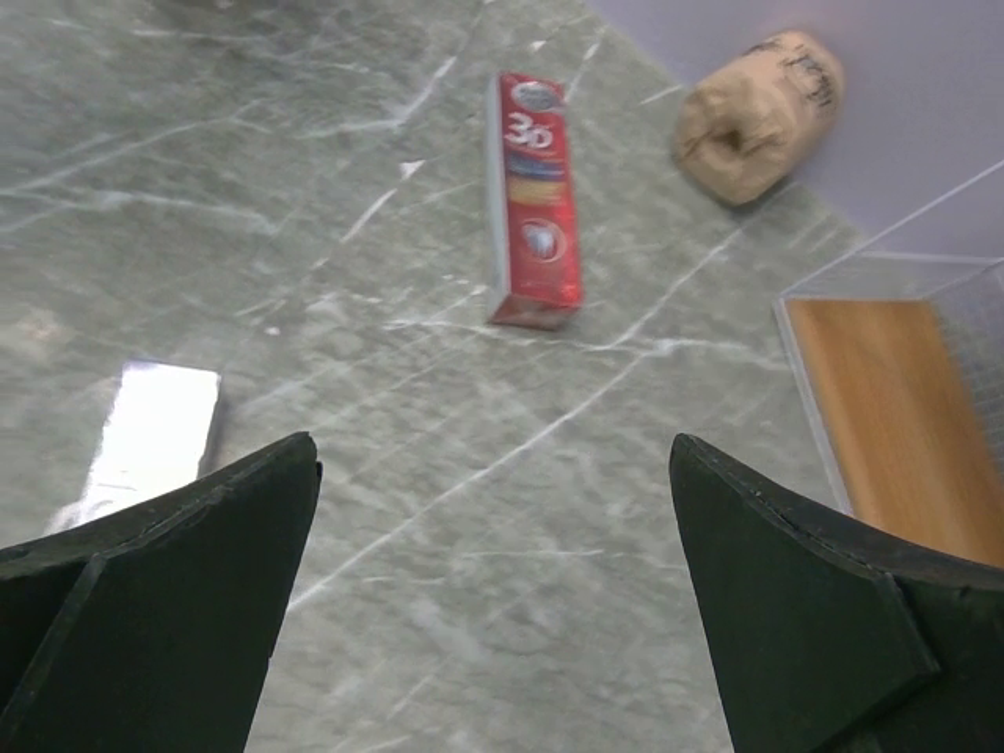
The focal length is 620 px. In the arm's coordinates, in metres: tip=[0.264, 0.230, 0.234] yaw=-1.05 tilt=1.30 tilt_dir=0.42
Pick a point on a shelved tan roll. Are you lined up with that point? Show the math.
Shelved tan roll: at (750, 121)
Spot straight below the gripper: (372, 554)
Error right in the image ≈ 0.250 m
Error up in the image ≈ 0.328 m
Image right, in the arm's axes = (cos(yaw), sin(yaw)) = (cos(-1.05), sin(-1.05)) = (0.498, -0.867)
Image up, in the arm's axes = (-sin(yaw), cos(yaw)) = (0.867, 0.498)
Move = error right × image right + error up × image up = 0.250 × (0.498, -0.867) + 0.328 × (0.867, 0.498) = (0.409, -0.053) m
Goal = tip + move = (0.264, 0.230) + (0.409, -0.053) = (0.673, 0.177) m
Length of the move = √(0.409² + (-0.053)²) = 0.412 m
Lined up (within 0.02 m)? 0.412 ≥ 0.02, so no
